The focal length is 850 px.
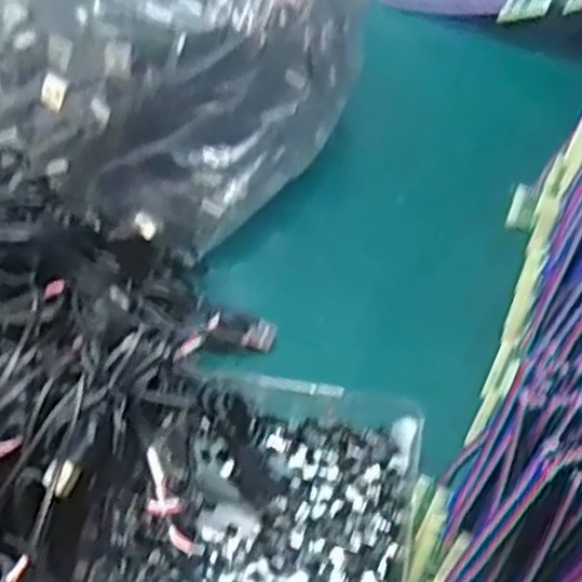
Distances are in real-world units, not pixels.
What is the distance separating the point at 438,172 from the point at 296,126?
0.106 meters

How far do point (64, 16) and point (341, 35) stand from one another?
5.81 inches

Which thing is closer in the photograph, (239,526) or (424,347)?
(239,526)

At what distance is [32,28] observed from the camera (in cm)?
43.7

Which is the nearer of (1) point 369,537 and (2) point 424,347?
(1) point 369,537

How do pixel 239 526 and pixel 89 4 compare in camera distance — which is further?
pixel 89 4

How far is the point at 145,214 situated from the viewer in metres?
0.475

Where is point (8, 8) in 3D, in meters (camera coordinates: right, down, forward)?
(-0.138, -0.135, 0.439)

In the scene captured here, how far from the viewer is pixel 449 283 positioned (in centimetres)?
50.8

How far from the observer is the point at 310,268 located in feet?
1.703

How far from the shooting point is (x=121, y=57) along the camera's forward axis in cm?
43.2

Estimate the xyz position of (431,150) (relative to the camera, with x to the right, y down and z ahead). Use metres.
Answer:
(0.087, -0.085, 0.551)

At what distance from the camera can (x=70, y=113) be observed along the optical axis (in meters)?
0.445

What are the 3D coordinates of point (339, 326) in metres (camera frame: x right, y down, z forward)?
(0.028, 0.022, 0.503)

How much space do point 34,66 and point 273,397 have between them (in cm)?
20.1

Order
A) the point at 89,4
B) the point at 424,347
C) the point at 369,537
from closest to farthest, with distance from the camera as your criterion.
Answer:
1. the point at 369,537
2. the point at 89,4
3. the point at 424,347

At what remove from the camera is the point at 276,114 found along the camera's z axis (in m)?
0.474

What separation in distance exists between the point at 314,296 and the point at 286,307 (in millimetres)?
19

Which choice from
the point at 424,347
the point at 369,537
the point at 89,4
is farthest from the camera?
the point at 424,347

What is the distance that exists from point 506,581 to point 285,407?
148mm

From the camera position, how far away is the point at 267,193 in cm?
49.7

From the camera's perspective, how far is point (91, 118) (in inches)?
17.49

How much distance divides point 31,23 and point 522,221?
28.8cm
